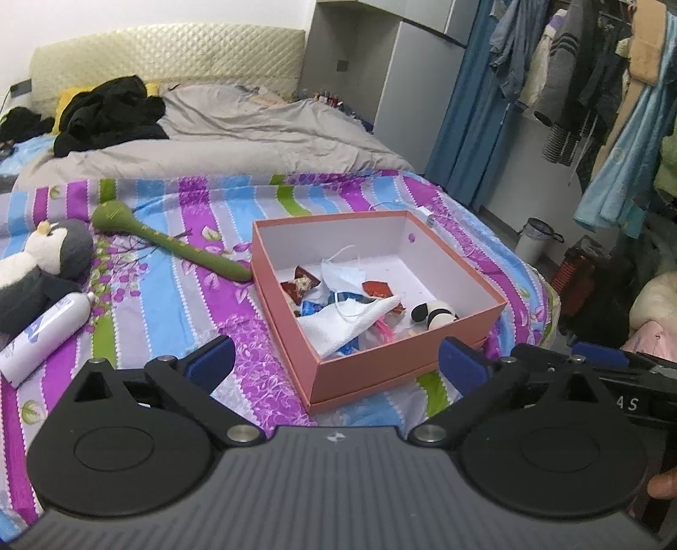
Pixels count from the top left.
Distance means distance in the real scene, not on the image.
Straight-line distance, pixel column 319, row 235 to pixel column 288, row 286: 0.4 feet.
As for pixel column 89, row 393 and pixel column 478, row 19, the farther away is pixel column 478, row 19.
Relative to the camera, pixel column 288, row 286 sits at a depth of 1.8 feet.
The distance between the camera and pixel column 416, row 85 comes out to 6.5 feet.
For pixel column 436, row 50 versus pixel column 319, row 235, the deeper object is pixel column 436, row 50.
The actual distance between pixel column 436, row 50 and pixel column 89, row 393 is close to 8.2 feet.
